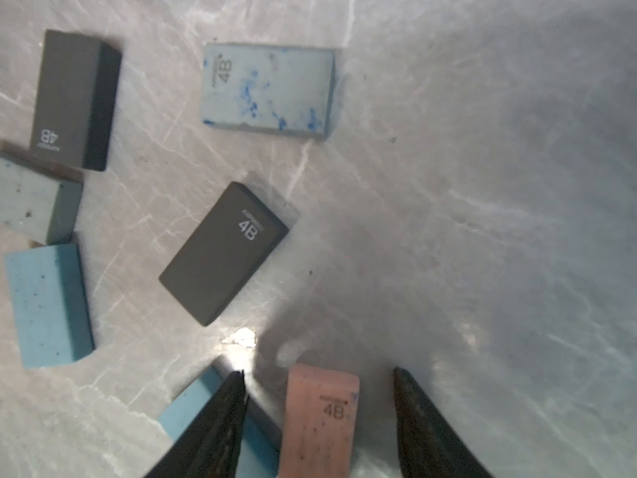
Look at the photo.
Suppose the picture is mirrored top-to-bottom. Is the white sleeved eraser at (267, 87) then to the left or right of the blue eraser at (44, 274)?
right
If this image were rotated a full 360 degrees, on which side of the white sleeved eraser at (267, 87) would the blue eraser at (44, 274) be, right or left?
left
